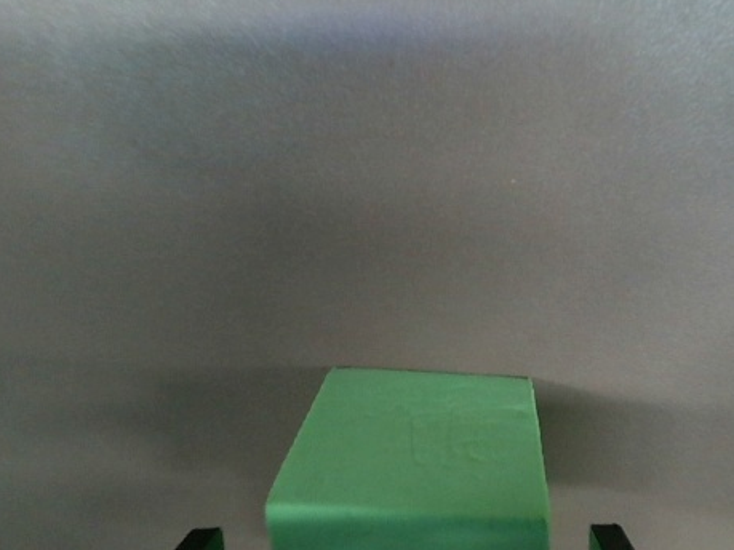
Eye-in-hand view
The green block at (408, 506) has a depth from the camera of 120 mm.
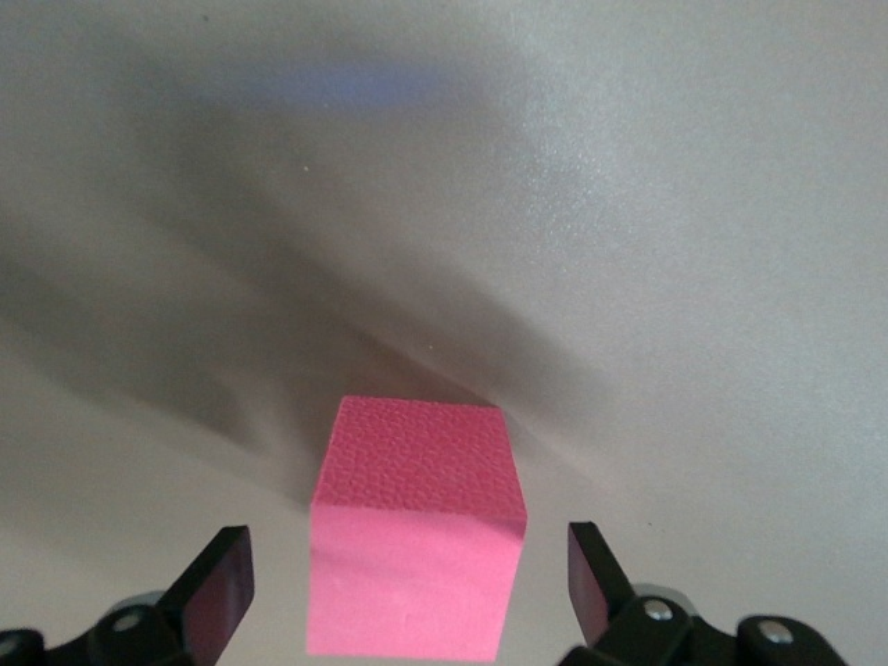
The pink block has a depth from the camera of 145 mm.
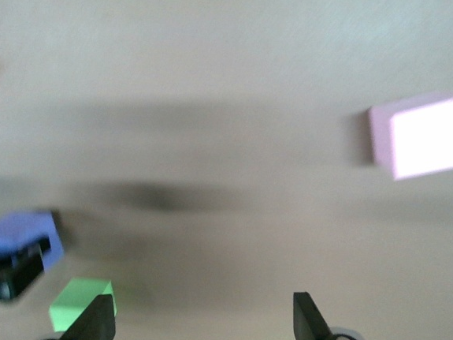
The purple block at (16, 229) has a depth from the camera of 349 mm.
